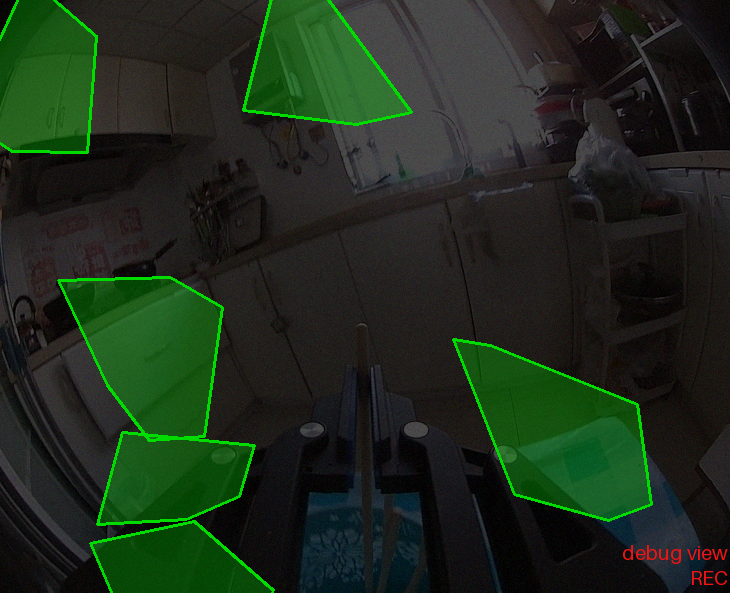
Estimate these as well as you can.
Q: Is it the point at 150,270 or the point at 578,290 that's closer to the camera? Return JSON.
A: {"value": "point at 578,290"}
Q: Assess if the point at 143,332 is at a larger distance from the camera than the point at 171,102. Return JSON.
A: {"value": false}
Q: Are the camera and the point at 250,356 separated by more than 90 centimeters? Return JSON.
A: {"value": true}
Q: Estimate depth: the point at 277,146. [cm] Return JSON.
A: {"value_cm": 140.8}
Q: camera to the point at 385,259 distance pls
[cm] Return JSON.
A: {"value_cm": 91.5}
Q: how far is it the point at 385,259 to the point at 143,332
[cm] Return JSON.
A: {"value_cm": 92.8}
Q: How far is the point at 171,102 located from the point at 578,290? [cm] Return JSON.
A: {"value_cm": 221.9}
